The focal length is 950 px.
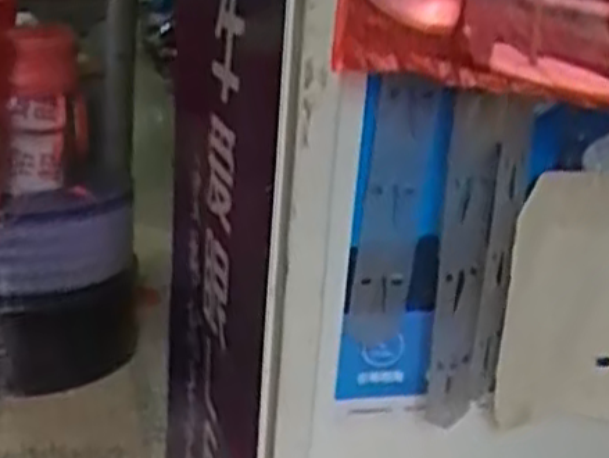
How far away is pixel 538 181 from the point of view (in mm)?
473

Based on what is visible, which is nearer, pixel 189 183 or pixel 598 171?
pixel 598 171

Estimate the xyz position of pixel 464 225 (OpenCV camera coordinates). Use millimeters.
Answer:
(77, -2, 461)

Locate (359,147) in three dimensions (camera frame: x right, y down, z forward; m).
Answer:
(0.026, -0.038, 0.447)

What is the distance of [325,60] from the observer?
417 mm

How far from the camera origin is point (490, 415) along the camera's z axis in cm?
51.9

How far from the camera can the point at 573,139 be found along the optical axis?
476 millimetres

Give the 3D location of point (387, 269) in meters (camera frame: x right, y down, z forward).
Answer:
(0.041, 0.020, 0.474)

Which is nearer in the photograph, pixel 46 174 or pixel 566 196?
pixel 566 196

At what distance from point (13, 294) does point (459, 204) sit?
4.576ft

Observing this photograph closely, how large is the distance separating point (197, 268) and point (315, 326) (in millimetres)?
173

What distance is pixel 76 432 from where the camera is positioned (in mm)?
1607

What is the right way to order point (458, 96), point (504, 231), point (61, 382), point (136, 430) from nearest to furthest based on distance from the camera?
point (458, 96)
point (504, 231)
point (136, 430)
point (61, 382)

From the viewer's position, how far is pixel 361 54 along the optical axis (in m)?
0.42

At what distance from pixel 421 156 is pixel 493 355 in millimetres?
120

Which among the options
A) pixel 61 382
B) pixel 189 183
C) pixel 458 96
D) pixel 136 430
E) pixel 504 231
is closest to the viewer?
pixel 458 96

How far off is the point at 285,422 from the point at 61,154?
122.2cm

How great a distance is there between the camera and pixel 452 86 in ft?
1.35

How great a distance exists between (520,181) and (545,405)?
0.14 metres

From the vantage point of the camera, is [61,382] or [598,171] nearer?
[598,171]

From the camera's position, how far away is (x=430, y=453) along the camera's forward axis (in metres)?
0.52

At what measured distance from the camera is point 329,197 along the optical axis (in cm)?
44.5

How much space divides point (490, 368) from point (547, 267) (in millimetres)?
61
